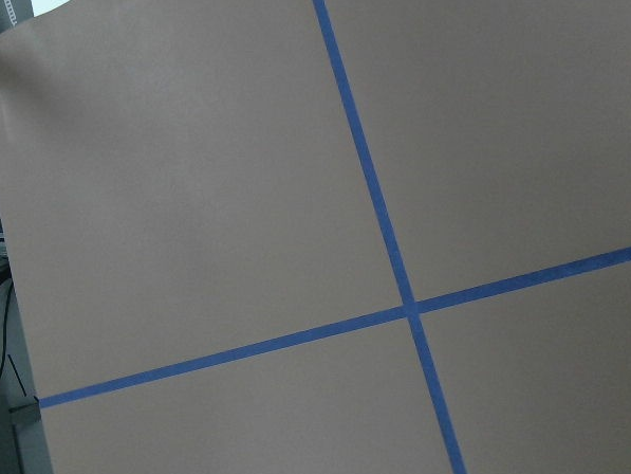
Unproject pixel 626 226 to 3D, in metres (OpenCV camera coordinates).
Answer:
(0.225, -0.007, 0.352)

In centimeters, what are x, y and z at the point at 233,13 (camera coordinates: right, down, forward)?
(-7.6, -20.7, 45.6)

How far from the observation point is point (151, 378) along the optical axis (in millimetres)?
468

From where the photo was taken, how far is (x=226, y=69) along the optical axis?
455 millimetres

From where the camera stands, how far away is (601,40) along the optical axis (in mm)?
362

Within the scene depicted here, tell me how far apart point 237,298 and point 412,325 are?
15.7 cm

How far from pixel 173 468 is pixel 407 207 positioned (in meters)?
0.321

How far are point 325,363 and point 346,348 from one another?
0.023 m

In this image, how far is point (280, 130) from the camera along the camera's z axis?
43.7 cm

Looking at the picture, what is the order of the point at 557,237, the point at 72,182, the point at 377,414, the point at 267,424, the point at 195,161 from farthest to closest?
1. the point at 72,182
2. the point at 195,161
3. the point at 267,424
4. the point at 377,414
5. the point at 557,237

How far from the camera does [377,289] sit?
40.5 cm

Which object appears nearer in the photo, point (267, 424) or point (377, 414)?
point (377, 414)

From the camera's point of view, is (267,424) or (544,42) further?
(267,424)

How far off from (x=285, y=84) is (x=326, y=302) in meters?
0.195

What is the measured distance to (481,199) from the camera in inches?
15.09

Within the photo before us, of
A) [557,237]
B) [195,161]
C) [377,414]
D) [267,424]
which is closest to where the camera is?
[557,237]

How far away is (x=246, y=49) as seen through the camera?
450 mm

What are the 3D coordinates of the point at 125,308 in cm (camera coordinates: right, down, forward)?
(-18.5, 6.9, 48.0)

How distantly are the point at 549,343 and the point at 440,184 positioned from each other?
0.145 metres

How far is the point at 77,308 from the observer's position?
1.629ft

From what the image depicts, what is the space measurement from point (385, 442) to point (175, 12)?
435mm

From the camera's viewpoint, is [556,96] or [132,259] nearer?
[556,96]

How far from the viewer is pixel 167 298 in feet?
1.528
